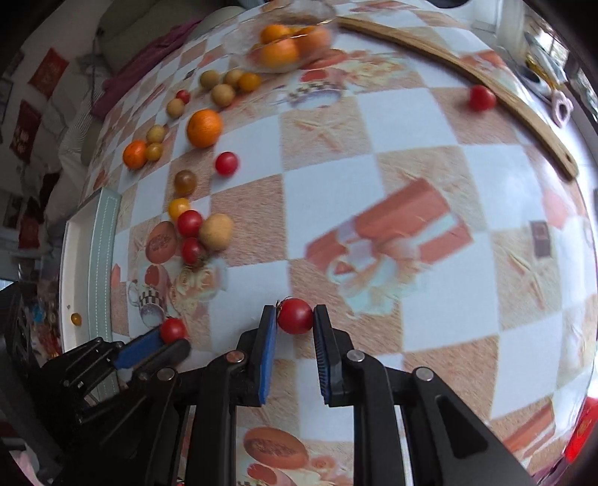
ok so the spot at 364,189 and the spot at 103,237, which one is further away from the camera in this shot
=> the spot at 103,237
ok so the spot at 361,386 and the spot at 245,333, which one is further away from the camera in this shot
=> the spot at 245,333
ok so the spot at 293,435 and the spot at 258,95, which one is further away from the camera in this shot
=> the spot at 258,95
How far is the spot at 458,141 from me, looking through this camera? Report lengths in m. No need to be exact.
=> about 0.12 m
